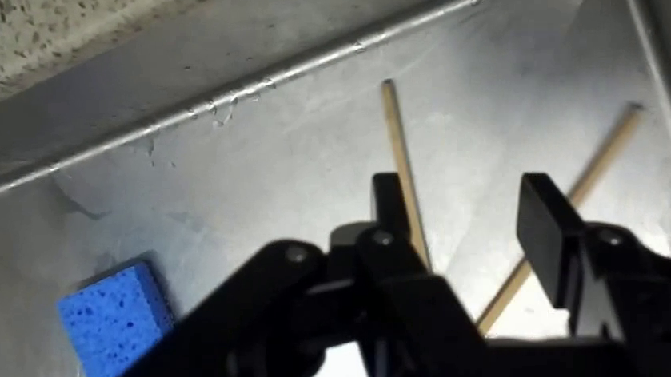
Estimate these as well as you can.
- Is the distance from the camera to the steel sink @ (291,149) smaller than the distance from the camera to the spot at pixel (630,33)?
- No
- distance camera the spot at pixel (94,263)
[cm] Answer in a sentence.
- Looking through the camera, the spot at pixel (94,263) is about 43 centimeters away.
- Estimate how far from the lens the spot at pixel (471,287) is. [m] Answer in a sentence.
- From the viewpoint of this photo, the spot at pixel (471,287) is 0.33 meters away.
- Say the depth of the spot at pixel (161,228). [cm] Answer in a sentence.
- Measured from the camera, the spot at pixel (161,228) is 40 centimeters away.
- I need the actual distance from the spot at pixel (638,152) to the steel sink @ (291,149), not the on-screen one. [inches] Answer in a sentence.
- The distance from the spot at pixel (638,152) to the steel sink @ (291,149) is 8 inches.
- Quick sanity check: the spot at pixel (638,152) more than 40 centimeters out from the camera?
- No
